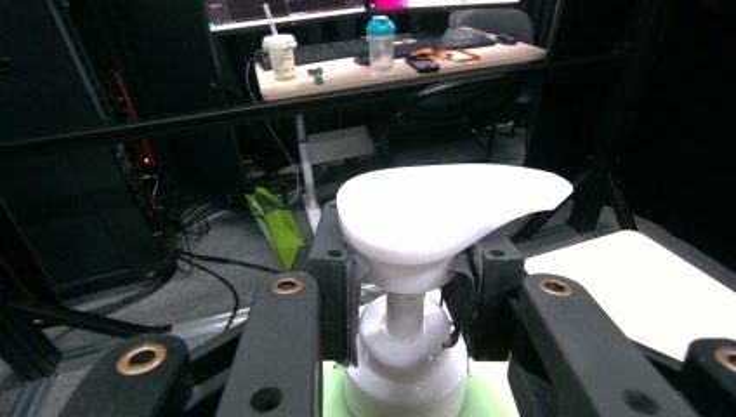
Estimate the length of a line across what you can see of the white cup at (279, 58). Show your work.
Physical span ≈ 13.3 cm
Edge pixels: (279, 35), (279, 80)
Span in pixels = 80 − 35 = 45 px
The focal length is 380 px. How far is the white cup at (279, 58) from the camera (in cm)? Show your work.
Depth = focal length × physical span / span in pixels = 380 × 13.3 / 45 = 112.3 cm
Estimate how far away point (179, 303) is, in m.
1.409
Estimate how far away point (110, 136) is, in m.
0.891
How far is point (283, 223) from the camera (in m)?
1.371
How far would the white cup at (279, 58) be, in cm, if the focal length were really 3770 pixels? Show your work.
Depth = focal length × physical span / span in pixels = 3770 × 13.3 / 45 = 1114.2 cm
